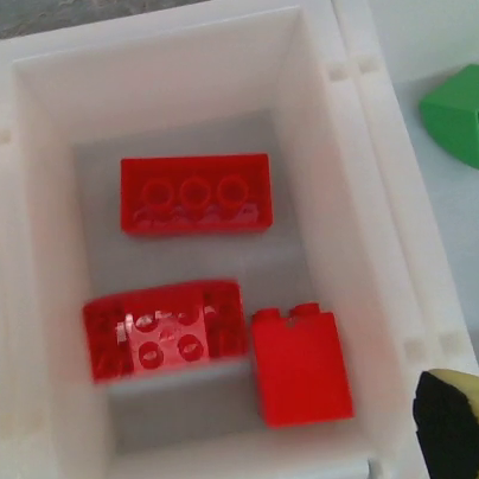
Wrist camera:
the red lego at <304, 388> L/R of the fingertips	right
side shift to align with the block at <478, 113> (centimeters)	12.7 to the right
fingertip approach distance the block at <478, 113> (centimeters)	13.3
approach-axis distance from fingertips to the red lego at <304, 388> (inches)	2.4
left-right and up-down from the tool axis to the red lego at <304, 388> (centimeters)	4.6 to the right; 5.9 down
